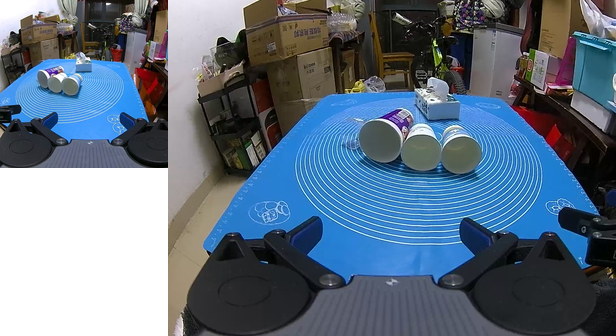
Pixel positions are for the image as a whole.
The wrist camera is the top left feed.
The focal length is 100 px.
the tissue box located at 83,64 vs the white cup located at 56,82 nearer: white cup
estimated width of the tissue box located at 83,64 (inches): 3
